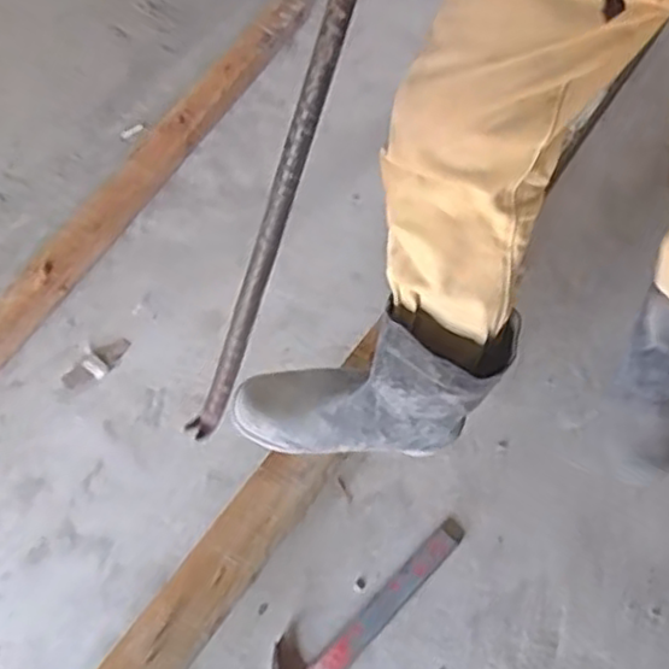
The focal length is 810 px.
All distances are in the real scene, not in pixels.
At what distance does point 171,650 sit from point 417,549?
0.329m

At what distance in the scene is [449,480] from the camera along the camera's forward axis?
1.061 meters

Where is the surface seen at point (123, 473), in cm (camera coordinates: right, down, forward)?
(-27.2, 18.0, 110.8)

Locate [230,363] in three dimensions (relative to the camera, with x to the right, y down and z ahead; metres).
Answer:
(-0.097, 0.026, 0.808)

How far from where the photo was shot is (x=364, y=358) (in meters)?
1.007

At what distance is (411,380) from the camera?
80.3 cm

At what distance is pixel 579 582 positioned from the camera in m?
1.004

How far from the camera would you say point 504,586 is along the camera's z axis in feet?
3.328

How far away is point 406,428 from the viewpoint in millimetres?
886

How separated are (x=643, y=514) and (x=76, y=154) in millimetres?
987

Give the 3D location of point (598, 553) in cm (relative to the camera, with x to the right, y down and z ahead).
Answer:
(34.0, 27.7, 101.5)

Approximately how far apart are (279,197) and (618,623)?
0.671 m

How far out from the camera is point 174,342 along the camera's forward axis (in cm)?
118.4

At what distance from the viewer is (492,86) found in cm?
57.6

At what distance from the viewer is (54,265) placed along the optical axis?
1.186m

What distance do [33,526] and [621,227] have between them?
911 mm

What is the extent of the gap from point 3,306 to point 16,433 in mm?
175
